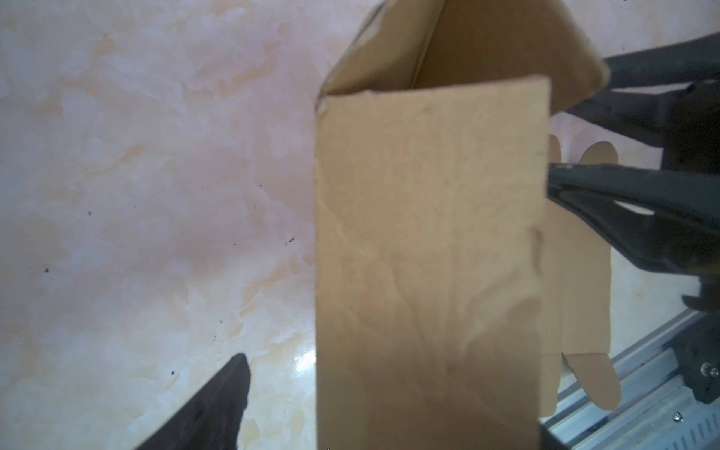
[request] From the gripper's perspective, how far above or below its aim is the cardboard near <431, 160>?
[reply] Moving 7.5cm up aligns it.
